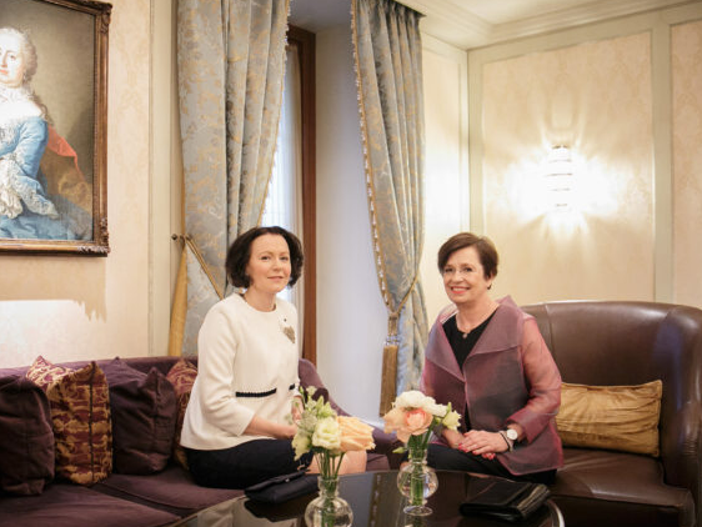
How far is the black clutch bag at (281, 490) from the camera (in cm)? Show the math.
Endpoints: (246, 497), (317, 478)
True span ≈ 19.5 cm
Apparent span = √((317 - 246)² + (497 - 478)²) = 73 px
Focal length ≈ 750 px
Depth = focal length × true span / apparent span = 750 × 19.5 / 73 = 200.3 cm
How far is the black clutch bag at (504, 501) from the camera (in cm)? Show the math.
Endpoints: (468, 499), (544, 504)
True span ≈ 20.3 cm
Apparent span = √((544 - 468)² + (504 - 499)²) = 76 px
Depth = focal length × true span / apparent span = 750 × 20.3 / 76 = 200.3 cm
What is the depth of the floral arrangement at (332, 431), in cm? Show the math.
Endpoints: (314, 387), (314, 473)
True span ≈ 19.0 cm
Apparent span = 473 - 387 = 86 px
Depth = focal length × true span / apparent span = 750 × 19.0 / 86 = 165.7 cm
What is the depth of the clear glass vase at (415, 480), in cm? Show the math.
Endpoints: (411, 437), (428, 516)
True span ≈ 20.8 cm
Apparent span = √((428 - 411)² + (516 - 437)²) = 81 px
Depth = focal length × true span / apparent span = 750 × 20.8 / 81 = 192.6 cm
